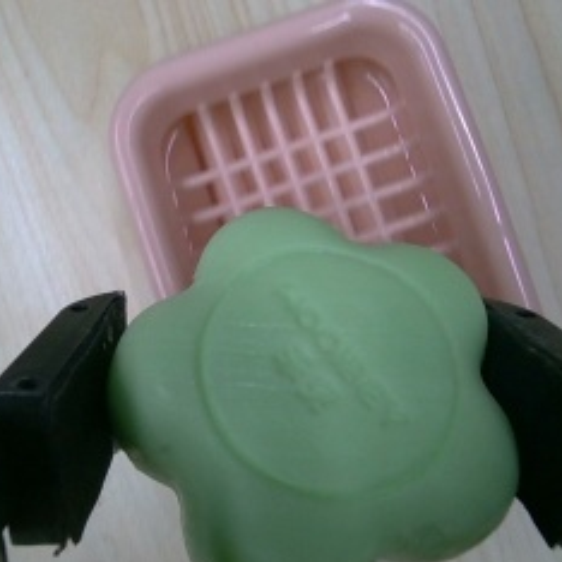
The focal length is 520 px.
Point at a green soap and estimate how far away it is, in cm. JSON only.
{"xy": [308, 411], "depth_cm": 6.6}
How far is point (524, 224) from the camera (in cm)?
15.5
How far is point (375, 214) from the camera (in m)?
0.142
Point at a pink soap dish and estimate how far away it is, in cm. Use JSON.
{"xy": [303, 116], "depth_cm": 14.4}
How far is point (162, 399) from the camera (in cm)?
6.8
